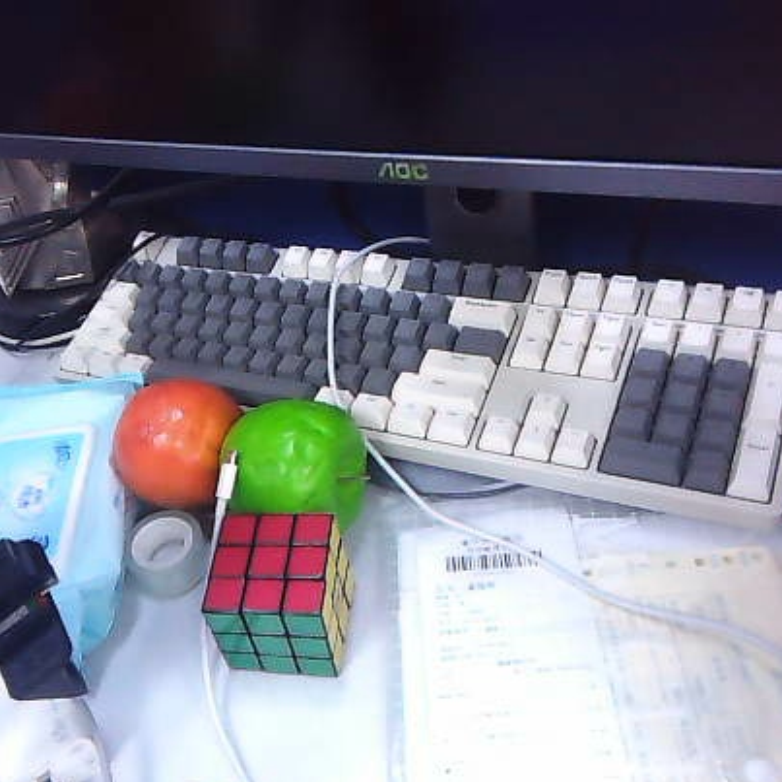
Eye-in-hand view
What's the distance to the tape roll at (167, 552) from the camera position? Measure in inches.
approx. 19.6 in
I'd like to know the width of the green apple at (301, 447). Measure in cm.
approx. 7.8 cm
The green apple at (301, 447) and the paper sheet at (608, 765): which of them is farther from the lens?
the green apple
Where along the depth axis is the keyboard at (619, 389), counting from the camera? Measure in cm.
approx. 46.9 cm
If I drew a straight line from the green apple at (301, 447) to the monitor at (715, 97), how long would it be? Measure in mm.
approx. 229 mm
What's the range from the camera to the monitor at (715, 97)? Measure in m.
approx. 0.328 m
